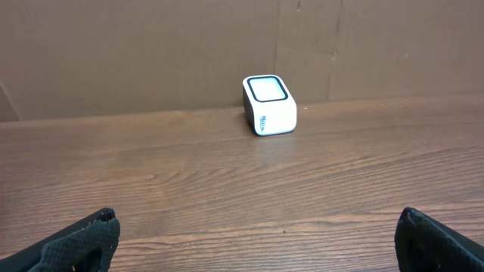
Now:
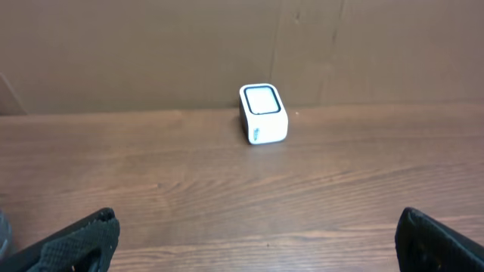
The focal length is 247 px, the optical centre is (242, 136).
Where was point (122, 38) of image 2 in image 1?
[121, 35]
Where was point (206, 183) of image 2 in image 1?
[209, 172]
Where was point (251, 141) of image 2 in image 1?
[258, 132]
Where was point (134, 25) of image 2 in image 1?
[133, 20]
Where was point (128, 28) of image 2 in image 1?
[127, 24]
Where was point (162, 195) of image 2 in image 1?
[159, 185]
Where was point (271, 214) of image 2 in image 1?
[285, 199]
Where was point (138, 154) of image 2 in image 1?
[134, 149]
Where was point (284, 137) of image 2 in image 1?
[294, 126]
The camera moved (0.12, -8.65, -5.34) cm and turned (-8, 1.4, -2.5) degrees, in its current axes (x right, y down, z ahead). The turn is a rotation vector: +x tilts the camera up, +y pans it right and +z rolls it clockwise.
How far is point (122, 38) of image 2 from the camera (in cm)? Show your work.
In image 1: (121, 35)
Lens distortion: small
Without the rotation = (121, 35) rotated by (8, -1.4, 2.5) degrees = (110, -16)
Disparity in y = -16 − 38 = -54 px
Pixels from centre = -16 − 136 = -152 px
Depth = (focal length × move down − pixels from centre × move ahead) ÷ disparity = (247 × (-8.65) − (-152) × (-5.34)) ÷ (-54) = (-2136.55 − 811.68) ÷ (-54) = -2948.23 ÷ (-54) = 54.6 cm
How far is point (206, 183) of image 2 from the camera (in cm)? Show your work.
In image 1: (209, 172)
Lens distortion: small
Without the rotation = (209, 172) rotated by (8, -1.4, 2.5) degrees = (202, 136)
Disparity in y = 136 − 183 = -47 px
Pixels from centre = 136 − 136 = 0 px
Depth = (focal length × move down − pixels from centre × move ahead) ÷ disparity = (247 × (-8.65) − 0 × (-5.34)) ÷ (-47) = (-2136.55 − 0) ÷ (-47) = -2136.55 ÷ (-47) = 45.5 cm
